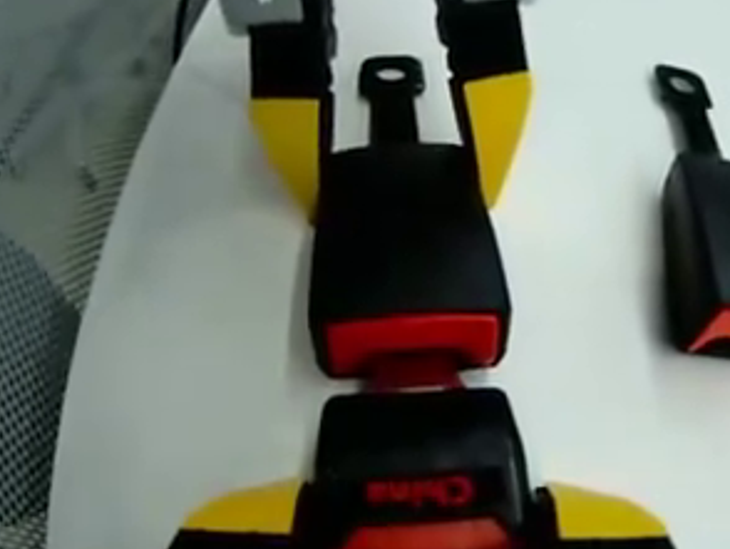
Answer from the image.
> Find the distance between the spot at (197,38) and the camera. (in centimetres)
Roughly 25.8 centimetres.
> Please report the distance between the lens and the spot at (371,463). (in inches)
Roughly 4.4 inches.
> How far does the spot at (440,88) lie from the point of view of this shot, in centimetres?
Roughly 21.7 centimetres.
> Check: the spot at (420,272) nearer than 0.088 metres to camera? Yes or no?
No.
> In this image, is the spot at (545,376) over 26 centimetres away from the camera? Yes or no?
No.
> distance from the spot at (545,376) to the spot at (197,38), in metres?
Roughly 0.243 metres.
